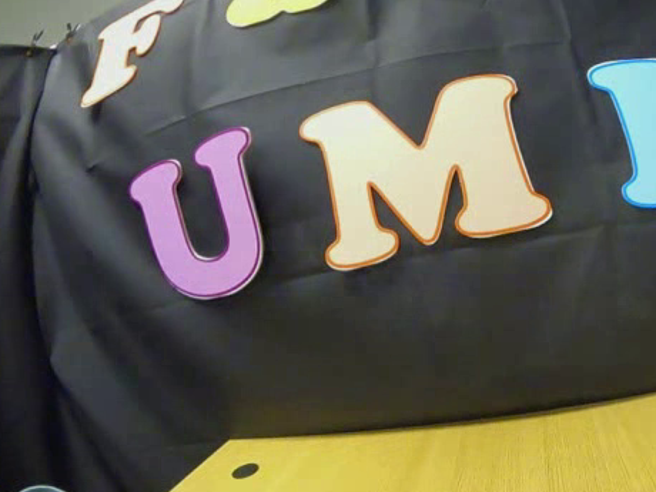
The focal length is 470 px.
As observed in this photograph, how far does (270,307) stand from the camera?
79.9cm

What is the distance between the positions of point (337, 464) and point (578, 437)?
395 mm

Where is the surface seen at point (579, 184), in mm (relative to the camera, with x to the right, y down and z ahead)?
(365, -122, 619)

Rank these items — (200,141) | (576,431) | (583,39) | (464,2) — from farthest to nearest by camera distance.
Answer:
(200,141) → (464,2) → (583,39) → (576,431)

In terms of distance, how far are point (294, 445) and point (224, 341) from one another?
10.13 inches

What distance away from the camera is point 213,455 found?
0.85 meters

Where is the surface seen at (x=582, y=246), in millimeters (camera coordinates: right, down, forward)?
(374, -13, 615)

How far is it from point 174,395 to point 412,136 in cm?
73.4

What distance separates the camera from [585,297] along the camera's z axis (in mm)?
615

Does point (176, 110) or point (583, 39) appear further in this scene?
point (176, 110)

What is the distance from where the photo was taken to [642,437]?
18.53 inches

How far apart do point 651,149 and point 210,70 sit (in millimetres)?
813

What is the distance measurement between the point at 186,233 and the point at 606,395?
82.0 centimetres

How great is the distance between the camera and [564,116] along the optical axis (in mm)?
633

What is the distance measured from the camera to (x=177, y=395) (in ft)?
2.96

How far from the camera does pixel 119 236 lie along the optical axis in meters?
0.93

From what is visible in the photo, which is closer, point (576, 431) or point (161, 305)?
point (576, 431)

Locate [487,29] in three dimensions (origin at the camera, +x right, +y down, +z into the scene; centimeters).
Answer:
(22.5, -44.2, 68.7)

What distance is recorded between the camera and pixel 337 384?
774 millimetres

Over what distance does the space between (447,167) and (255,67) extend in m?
0.43

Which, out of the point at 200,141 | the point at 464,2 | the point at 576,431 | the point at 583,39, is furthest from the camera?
the point at 200,141

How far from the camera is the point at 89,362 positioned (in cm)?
99.0

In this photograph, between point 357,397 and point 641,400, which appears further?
point 357,397
